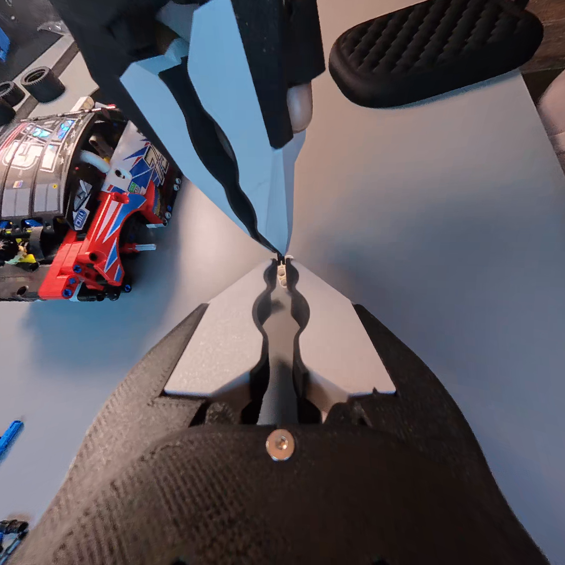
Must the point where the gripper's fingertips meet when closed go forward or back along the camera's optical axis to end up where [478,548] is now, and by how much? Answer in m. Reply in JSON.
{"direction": "back", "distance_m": 0.115}

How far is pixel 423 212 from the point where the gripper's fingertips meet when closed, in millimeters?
115

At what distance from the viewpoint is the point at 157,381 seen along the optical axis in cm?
6.7

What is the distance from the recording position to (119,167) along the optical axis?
0.591 feet

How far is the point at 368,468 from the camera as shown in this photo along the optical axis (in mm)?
47

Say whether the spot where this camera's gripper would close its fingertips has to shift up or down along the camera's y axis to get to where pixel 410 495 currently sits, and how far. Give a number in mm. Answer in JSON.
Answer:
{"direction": "down", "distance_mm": 53}

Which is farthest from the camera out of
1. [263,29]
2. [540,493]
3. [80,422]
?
[80,422]

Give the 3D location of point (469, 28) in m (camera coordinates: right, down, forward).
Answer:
(0.176, -0.239, 0.222)

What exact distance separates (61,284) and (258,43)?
15.9cm

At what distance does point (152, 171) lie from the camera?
0.666ft

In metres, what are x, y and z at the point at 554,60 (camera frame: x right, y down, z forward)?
(1.330, -1.085, 1.160)

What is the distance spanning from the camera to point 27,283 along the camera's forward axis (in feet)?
0.47

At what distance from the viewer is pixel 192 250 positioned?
196 millimetres

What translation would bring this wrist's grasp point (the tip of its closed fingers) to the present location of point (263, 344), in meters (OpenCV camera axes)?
(-0.006, 0.035, -0.074)

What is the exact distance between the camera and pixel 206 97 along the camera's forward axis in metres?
0.09

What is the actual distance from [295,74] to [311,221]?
11.2 centimetres

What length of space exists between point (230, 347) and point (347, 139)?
8.76 inches

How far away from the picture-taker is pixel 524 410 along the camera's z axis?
12.3cm

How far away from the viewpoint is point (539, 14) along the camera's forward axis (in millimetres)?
1314

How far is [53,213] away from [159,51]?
11.9 cm

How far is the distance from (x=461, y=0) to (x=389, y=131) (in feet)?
0.58

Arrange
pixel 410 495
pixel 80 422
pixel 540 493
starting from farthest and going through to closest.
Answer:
pixel 80 422 > pixel 540 493 > pixel 410 495

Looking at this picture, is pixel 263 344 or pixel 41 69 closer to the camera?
pixel 263 344

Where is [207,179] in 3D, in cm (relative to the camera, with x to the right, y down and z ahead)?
(-3.7, -5.0, 11.6)

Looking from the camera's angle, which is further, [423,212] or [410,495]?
[423,212]

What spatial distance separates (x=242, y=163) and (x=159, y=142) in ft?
0.15

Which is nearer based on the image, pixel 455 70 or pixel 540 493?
pixel 540 493
